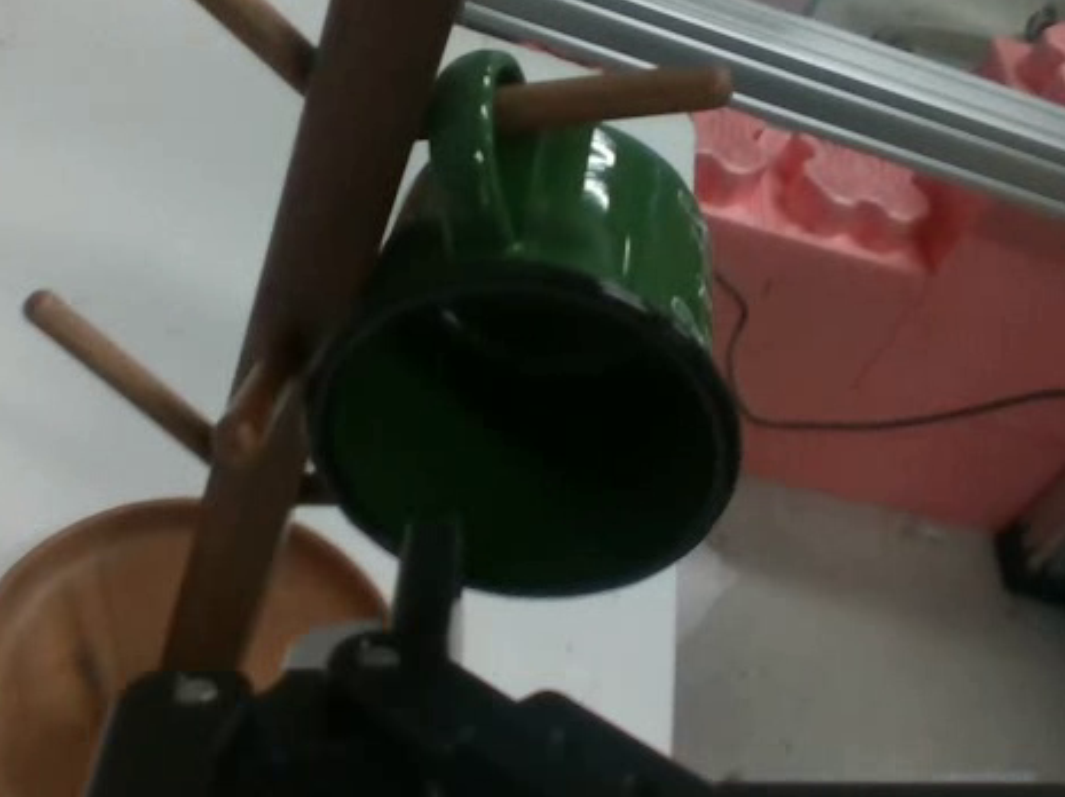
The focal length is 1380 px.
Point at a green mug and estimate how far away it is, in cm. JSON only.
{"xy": [516, 385], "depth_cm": 36.1}
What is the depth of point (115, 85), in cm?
69.4
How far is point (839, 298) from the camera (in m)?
1.289
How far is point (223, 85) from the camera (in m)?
0.721
